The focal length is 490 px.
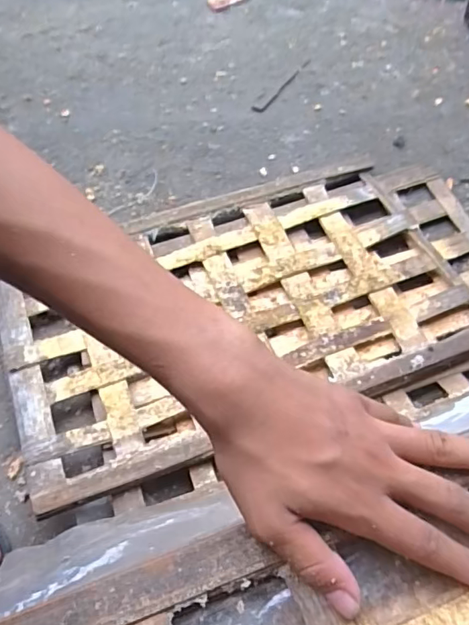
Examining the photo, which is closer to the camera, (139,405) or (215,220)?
(139,405)

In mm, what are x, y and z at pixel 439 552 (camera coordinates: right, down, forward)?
(101, 119, 236)

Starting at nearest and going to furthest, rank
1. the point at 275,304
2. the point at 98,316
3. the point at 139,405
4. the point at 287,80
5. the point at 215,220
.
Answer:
1. the point at 98,316
2. the point at 139,405
3. the point at 275,304
4. the point at 215,220
5. the point at 287,80

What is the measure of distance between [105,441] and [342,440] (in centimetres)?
31.7

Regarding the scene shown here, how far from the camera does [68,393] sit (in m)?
0.528

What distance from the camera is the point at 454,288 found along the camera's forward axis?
60.8 centimetres

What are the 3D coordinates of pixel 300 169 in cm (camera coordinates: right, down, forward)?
(10.0, -21.2, 75.0)

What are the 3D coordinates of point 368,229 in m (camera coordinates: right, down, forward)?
(0.181, -0.112, 0.672)

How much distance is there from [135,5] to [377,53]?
1.480 feet

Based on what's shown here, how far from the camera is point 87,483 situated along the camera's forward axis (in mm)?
463

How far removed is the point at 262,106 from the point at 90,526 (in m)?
0.690

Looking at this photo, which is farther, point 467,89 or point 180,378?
point 467,89

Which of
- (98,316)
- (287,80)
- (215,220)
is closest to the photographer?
(98,316)

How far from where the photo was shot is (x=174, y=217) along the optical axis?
67.1 centimetres

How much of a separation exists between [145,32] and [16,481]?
78.0 centimetres

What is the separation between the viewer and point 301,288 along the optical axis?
0.613m

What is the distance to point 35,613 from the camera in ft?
0.767

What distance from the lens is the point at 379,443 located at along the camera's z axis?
256mm

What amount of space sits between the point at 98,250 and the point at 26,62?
806 mm

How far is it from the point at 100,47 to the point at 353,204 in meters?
0.540

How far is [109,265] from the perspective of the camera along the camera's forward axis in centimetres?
23.0

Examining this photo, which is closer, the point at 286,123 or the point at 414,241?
the point at 414,241

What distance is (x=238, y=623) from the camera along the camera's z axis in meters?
0.246
